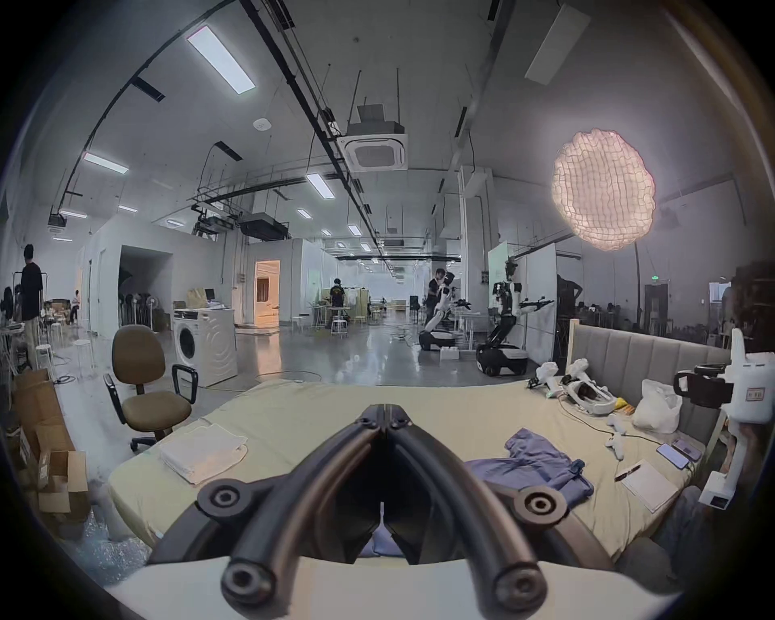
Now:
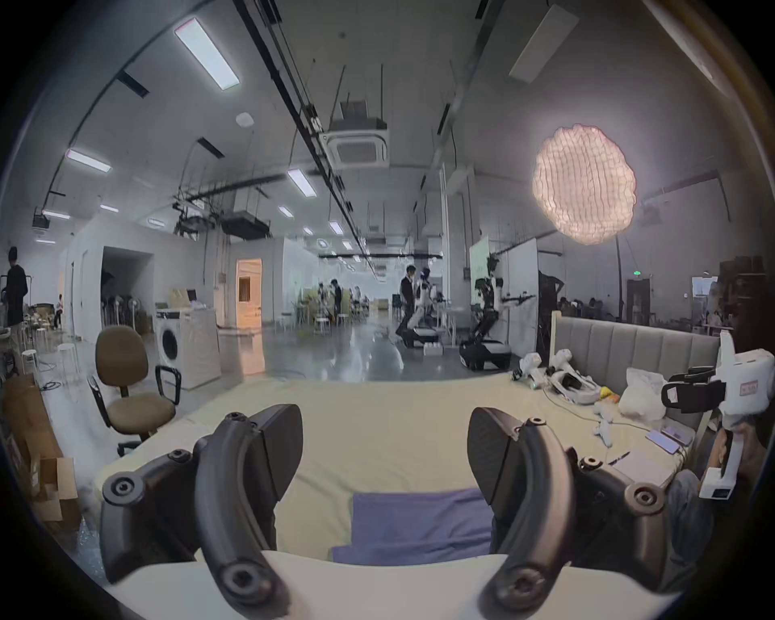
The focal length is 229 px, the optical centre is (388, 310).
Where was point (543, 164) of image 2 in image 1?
[562, 169]
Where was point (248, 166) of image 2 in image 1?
[266, 169]
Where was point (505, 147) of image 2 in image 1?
[523, 150]
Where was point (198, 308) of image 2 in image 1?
[216, 308]
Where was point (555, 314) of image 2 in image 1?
[573, 322]
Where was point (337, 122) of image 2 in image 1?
[355, 125]
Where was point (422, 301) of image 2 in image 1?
[442, 304]
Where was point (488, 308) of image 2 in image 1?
[506, 313]
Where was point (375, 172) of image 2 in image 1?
[393, 175]
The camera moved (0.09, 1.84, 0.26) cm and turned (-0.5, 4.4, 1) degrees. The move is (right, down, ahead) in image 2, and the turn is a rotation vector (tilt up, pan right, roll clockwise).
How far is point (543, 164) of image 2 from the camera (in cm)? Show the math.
Match in image 1: (562, 169)
Lens distortion: too large to triangulate
Depth ≈ 115.6 cm
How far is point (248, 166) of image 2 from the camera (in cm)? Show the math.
Match in image 1: (266, 169)
Lens distortion: too large to triangulate
Depth ≈ 513.6 cm
